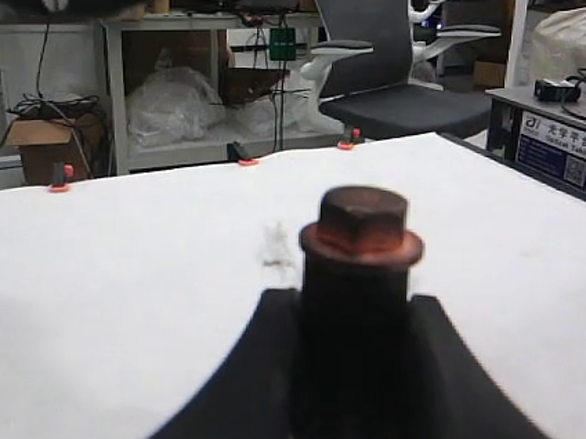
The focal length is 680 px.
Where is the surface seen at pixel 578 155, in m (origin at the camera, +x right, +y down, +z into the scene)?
(0.346, -0.077, 0.811)

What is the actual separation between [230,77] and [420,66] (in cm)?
93.8

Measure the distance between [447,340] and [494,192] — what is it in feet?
2.18

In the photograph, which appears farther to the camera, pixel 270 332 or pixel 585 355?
pixel 585 355

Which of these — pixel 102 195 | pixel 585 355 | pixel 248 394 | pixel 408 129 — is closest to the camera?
pixel 248 394

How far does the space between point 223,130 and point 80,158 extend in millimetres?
721

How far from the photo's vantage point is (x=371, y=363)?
0.11m

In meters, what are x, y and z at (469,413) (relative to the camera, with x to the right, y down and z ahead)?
(0.021, 0.023, 0.084)

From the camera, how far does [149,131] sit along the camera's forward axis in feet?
9.22

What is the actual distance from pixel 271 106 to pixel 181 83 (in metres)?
0.42

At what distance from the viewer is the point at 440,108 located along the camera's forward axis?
8.348 feet

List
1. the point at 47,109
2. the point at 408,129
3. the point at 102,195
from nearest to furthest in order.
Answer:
the point at 102,195
the point at 408,129
the point at 47,109

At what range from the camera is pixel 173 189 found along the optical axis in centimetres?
73.5

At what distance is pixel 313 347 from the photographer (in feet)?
0.38

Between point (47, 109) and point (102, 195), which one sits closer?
point (102, 195)

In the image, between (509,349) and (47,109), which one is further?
(47,109)

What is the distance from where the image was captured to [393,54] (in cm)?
275.7

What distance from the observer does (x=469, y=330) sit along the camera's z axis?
19.06 inches

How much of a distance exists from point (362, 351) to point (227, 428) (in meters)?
0.03

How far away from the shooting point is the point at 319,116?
299.3 cm

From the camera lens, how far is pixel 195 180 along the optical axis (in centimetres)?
76.2

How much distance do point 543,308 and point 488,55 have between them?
3728 millimetres

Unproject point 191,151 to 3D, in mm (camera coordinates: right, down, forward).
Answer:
(-416, -282, 2853)
